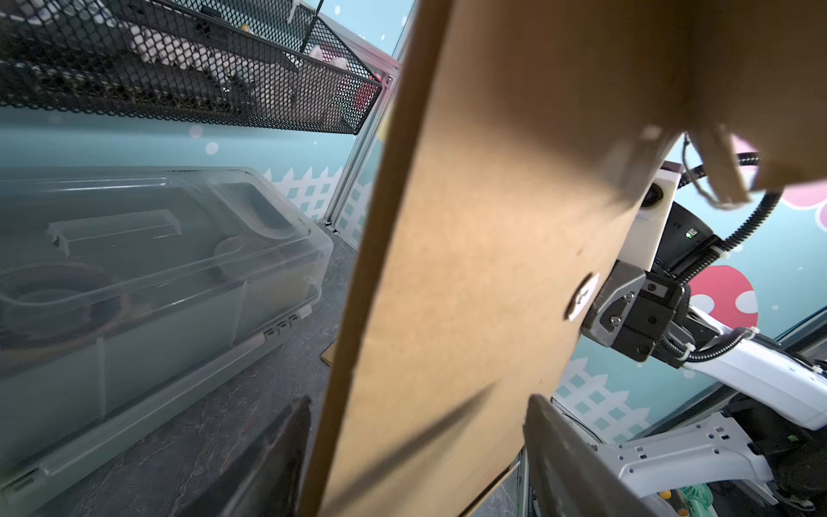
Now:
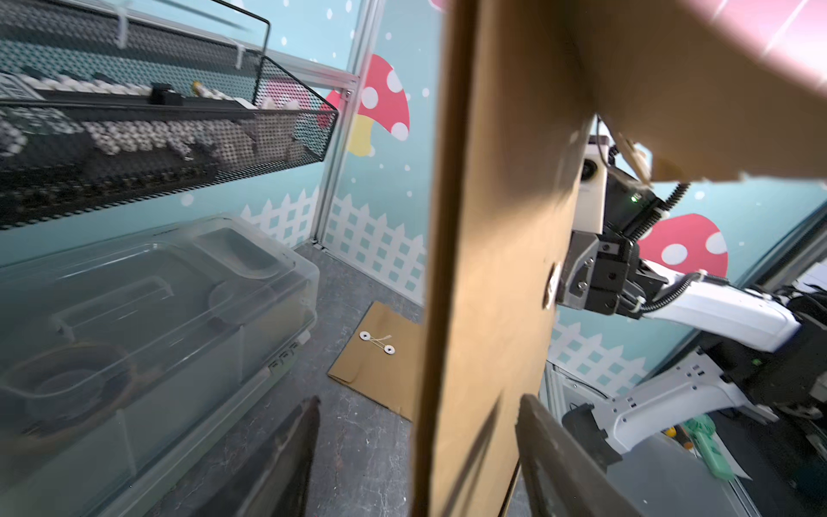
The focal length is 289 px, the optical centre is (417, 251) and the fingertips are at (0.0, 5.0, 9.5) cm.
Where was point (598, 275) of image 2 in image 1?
[635, 315]
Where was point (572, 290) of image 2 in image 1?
[602, 321]
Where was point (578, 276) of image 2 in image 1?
[613, 308]
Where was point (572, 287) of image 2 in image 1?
[604, 317]
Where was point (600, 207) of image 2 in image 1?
[656, 240]
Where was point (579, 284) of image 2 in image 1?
[612, 318]
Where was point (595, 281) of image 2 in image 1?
[631, 320]
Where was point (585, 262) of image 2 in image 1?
[624, 295]
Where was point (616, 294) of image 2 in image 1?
[653, 340]
